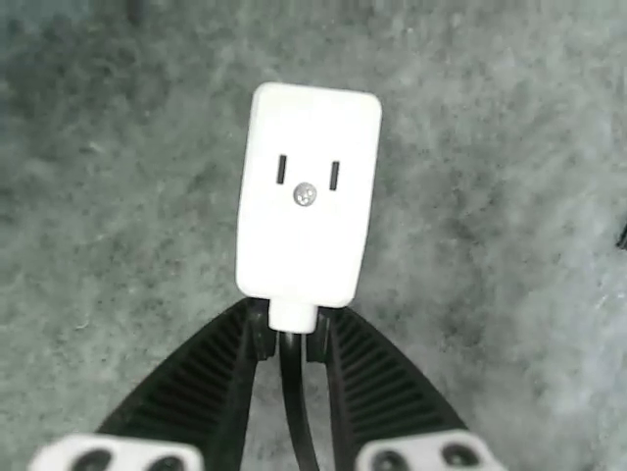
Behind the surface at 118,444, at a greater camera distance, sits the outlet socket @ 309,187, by 0.03 m.
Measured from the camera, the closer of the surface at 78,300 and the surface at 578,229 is the surface at 78,300.
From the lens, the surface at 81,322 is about 0.12 m away.
